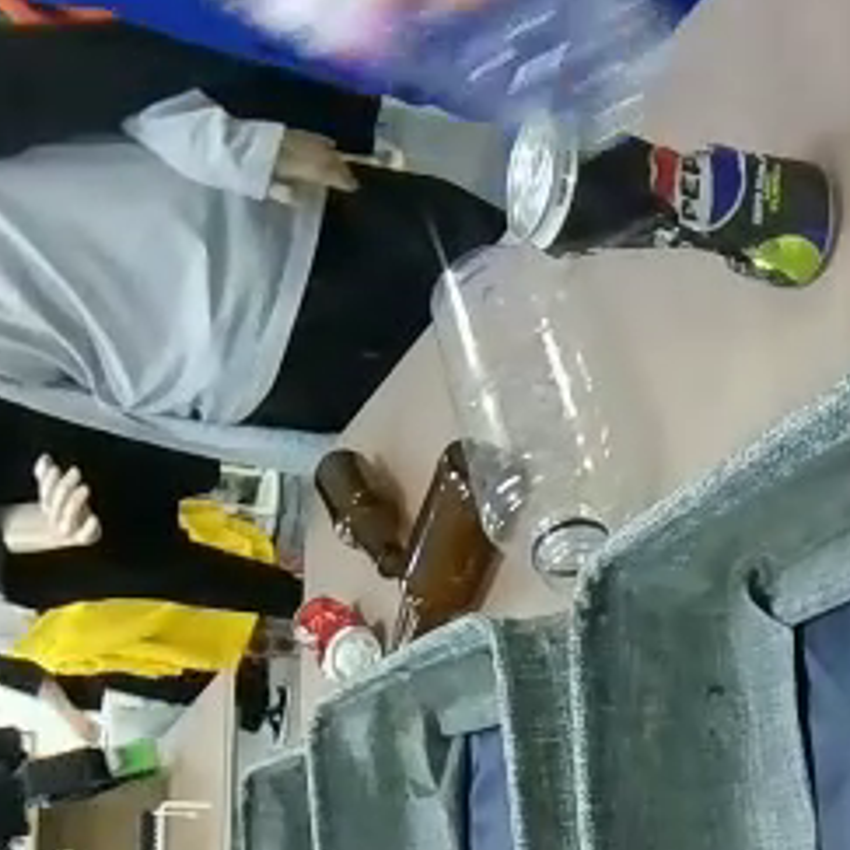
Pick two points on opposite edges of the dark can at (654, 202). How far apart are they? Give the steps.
True size ~ 13.8 cm
Opposite edges: (507, 182), (833, 227)
Apparent size = sqrt((833 - 507)**2 + (227 - 182)**2) = 329 px
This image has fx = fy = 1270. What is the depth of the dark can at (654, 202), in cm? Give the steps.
Distance from the camera = focal length * true size / apparent size = 1270 * 13.8 / 329 = 53.3 cm
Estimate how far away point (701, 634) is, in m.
0.520
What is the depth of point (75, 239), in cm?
114.5
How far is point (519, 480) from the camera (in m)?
0.810
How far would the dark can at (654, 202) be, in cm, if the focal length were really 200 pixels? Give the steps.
Distance from the camera = focal length * true size / apparent size = 200 * 13.8 / 329 = 8.4 cm
